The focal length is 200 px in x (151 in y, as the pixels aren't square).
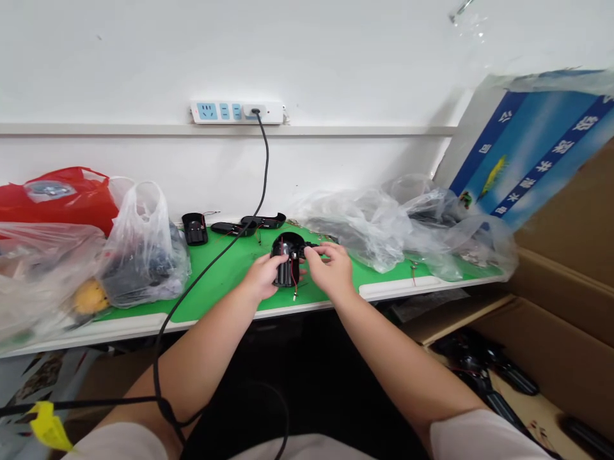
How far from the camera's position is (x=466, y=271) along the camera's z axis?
19.91 inches

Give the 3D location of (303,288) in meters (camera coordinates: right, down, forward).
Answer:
(-0.009, 0.154, 0.400)

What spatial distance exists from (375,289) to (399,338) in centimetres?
14.4

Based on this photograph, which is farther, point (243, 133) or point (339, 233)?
point (339, 233)

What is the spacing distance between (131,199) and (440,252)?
0.65 m

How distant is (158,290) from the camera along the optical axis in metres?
0.33

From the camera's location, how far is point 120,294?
0.977ft

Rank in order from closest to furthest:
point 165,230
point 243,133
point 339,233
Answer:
point 165,230 → point 243,133 → point 339,233

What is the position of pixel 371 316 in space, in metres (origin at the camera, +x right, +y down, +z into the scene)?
(0.092, 0.169, 0.307)

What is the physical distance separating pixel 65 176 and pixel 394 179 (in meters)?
0.83

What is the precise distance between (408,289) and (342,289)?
8.06 inches

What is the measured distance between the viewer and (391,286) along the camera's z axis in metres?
0.45

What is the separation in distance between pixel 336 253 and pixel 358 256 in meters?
0.17

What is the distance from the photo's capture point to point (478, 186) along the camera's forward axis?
0.55m

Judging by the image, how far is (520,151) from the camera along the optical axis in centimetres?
45.3

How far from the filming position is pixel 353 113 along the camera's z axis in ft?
1.62

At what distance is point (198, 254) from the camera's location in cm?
50.4

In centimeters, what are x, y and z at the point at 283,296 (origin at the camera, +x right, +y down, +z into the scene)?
(-5.0, 17.7, 40.2)

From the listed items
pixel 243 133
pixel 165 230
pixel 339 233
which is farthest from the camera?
pixel 339 233

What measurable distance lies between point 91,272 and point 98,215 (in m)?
0.17

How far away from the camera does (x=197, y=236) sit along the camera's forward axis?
20.61 inches
